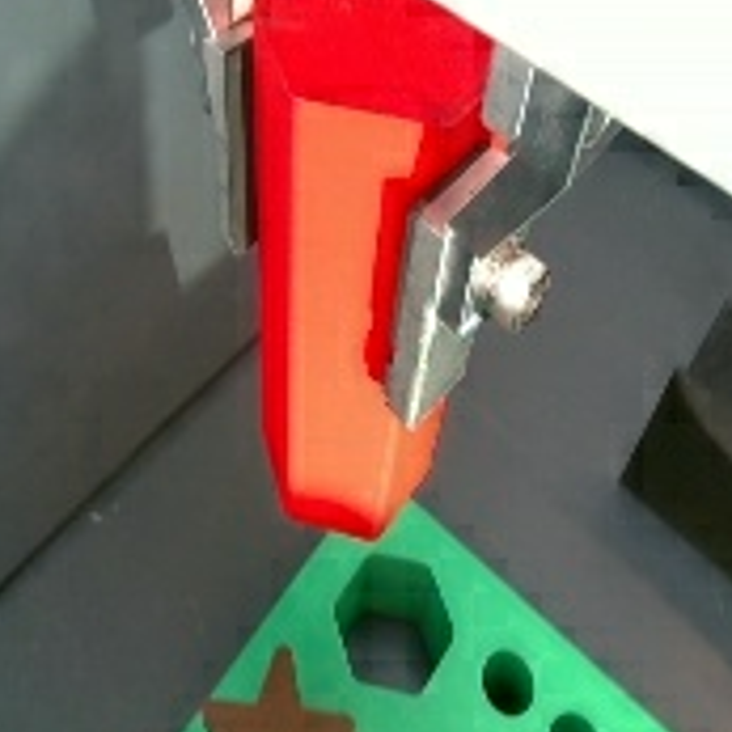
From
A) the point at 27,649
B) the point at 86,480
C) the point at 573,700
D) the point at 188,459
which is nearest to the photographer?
the point at 573,700

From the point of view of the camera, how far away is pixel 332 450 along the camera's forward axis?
0.522ft

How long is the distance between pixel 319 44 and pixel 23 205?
0.928ft

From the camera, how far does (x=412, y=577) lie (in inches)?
12.51

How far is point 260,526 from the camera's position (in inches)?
14.50

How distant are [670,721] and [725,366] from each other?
0.562ft

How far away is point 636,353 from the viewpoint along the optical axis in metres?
0.446

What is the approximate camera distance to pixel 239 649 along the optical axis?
0.333 metres

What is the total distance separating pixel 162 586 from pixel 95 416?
0.085m

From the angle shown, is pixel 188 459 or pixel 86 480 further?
pixel 188 459

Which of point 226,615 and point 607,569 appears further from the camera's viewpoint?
point 607,569

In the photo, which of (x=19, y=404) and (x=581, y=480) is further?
(x=581, y=480)

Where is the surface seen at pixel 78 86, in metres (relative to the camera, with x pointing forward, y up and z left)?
(0.363, 0.118, 0.161)

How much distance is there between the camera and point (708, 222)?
510 mm

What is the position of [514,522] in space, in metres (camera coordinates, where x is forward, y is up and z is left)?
(0.380, -0.067, -0.082)

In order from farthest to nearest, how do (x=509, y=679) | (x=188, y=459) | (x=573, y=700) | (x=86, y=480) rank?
(x=188, y=459) > (x=86, y=480) > (x=509, y=679) > (x=573, y=700)

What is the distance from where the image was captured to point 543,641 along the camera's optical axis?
0.294m

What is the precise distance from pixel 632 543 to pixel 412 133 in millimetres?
314

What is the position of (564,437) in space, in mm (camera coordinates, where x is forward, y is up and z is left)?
(410, -33, -118)

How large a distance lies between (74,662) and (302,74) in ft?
0.956

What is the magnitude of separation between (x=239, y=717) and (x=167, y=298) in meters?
0.226

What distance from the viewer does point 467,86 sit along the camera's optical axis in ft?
0.403

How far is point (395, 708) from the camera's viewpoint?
27.5 centimetres
